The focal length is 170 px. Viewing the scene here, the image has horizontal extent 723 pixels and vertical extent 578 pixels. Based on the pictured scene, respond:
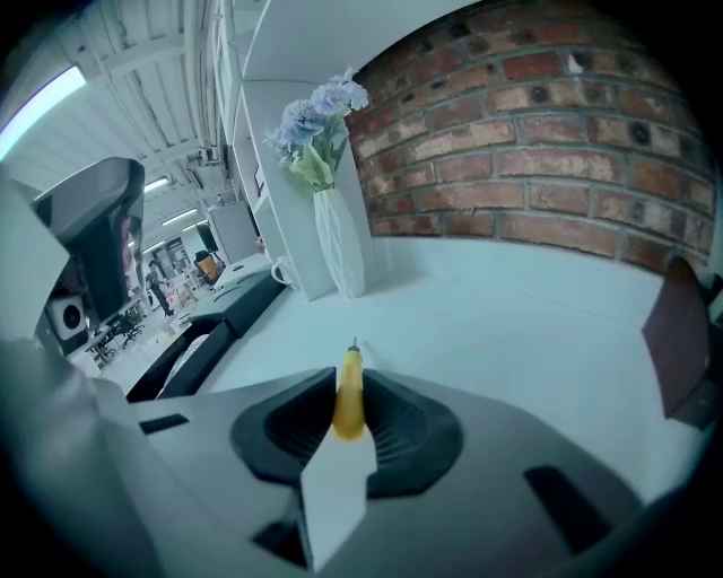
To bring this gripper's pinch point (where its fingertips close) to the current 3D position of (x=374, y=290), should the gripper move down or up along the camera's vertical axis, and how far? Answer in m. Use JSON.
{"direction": "up", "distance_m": 0.048}

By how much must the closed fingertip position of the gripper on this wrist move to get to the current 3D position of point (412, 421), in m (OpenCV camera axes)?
(0.035, 0.006, -0.045)

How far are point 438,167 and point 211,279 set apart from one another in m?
4.08

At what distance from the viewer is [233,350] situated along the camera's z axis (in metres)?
0.28

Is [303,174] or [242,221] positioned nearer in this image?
[303,174]

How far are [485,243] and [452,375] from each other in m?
0.23

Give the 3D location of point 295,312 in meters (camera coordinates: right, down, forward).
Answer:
(-0.119, 0.052, 0.357)

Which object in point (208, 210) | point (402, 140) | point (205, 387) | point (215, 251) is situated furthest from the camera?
point (215, 251)

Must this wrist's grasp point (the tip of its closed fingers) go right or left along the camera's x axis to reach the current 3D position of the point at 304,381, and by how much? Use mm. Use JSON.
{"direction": "left", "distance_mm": 19}

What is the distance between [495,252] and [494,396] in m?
0.23

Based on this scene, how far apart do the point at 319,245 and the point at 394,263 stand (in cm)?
19.8

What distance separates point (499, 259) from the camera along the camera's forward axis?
0.23 meters

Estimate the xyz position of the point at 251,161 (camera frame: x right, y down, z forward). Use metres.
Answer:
(-0.319, -0.408, 0.429)

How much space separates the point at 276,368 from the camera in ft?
0.73

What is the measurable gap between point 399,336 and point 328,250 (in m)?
0.19

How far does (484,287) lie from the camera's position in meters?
0.27

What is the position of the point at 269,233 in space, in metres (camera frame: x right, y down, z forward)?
(-0.273, -0.186, 0.529)

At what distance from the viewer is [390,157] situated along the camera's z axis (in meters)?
0.37

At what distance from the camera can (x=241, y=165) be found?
416 mm

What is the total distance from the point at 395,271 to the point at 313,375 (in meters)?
0.36

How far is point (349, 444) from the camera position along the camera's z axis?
12.1 centimetres

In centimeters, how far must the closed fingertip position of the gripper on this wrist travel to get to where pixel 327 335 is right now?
16.4

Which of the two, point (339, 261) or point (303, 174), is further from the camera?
point (339, 261)

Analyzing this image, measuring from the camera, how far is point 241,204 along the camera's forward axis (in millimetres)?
2009

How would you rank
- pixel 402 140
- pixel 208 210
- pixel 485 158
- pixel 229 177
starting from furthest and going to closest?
pixel 229 177, pixel 208 210, pixel 402 140, pixel 485 158

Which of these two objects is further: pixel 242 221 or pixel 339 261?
pixel 242 221

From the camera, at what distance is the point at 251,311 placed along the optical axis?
0.35m
